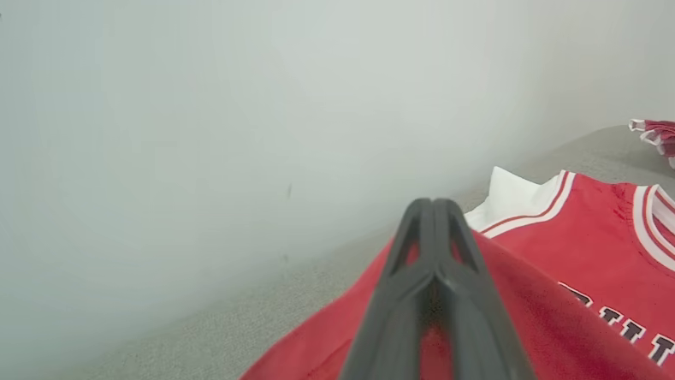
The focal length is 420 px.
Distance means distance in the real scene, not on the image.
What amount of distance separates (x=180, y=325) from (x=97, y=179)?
0.194 meters

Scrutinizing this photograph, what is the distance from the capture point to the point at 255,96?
0.473 m

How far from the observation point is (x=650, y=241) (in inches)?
11.07

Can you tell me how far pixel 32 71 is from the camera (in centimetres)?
39.2

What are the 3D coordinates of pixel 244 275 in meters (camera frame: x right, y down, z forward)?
(-0.114, 0.105, 0.549)

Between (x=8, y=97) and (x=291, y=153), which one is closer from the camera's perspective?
(x=8, y=97)

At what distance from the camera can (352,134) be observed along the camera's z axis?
0.538 meters

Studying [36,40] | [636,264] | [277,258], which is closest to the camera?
[636,264]

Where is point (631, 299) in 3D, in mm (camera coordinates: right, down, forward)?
(195, 74, 250)

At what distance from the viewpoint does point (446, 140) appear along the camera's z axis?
604mm

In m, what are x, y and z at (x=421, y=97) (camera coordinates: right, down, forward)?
(0.114, -0.128, 0.558)

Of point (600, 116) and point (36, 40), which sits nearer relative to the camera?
point (36, 40)

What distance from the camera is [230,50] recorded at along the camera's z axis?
44.7 cm

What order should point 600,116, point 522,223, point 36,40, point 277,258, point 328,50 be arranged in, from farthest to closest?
1. point 600,116
2. point 277,258
3. point 328,50
4. point 36,40
5. point 522,223

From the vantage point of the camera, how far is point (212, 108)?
0.461 metres

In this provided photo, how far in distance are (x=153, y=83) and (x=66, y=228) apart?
166 mm

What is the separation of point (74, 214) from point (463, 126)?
0.485 meters

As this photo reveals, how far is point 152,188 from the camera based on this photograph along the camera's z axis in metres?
0.468

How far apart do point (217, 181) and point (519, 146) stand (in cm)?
48.2

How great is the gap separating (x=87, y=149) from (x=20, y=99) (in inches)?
2.59

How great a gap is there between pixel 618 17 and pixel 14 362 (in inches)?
38.42

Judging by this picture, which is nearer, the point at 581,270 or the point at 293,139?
the point at 581,270

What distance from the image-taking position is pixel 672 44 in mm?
749
